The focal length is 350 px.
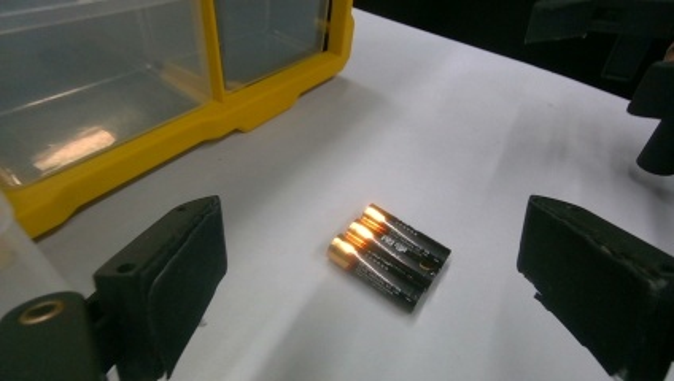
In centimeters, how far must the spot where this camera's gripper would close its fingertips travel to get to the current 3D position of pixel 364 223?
7.3

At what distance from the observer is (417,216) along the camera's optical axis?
21.0 cm

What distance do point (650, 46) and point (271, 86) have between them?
9.61 inches

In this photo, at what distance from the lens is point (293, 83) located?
0.258 meters

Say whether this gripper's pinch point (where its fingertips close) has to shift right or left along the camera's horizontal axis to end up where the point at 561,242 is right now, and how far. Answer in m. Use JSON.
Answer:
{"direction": "right", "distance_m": 0.042}

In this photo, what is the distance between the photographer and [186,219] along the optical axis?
0.263 ft

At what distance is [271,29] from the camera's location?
234 millimetres

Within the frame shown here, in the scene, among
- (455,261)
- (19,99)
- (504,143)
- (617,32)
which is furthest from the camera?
(504,143)

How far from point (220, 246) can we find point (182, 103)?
0.478 ft

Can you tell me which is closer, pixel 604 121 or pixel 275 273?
pixel 275 273

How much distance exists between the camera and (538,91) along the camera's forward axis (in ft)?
1.164

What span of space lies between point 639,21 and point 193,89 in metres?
0.270

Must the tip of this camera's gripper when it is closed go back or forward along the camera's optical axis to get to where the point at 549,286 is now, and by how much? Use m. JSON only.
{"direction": "back", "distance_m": 0.030}

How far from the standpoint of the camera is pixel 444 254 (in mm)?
175

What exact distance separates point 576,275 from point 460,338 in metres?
0.099

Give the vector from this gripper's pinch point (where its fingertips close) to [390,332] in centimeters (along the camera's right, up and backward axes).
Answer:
(1.5, -5.7, -4.4)

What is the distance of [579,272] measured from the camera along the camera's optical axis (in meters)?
0.074

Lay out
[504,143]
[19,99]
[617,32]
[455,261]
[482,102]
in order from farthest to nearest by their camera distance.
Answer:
1. [482,102]
2. [504,143]
3. [617,32]
4. [455,261]
5. [19,99]

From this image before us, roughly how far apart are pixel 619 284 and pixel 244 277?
14.4cm

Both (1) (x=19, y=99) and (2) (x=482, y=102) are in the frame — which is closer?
(1) (x=19, y=99)

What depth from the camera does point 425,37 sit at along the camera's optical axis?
41.7 centimetres

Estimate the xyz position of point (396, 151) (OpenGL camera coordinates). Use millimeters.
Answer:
(43, 29, -252)

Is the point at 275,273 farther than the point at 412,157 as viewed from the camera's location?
No

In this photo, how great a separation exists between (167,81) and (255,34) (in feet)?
0.220

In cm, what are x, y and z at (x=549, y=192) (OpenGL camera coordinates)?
(15.0, -0.1, -24.3)

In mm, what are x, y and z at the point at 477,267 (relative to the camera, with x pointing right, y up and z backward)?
(77, -42, -190)

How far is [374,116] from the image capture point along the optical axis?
281 millimetres
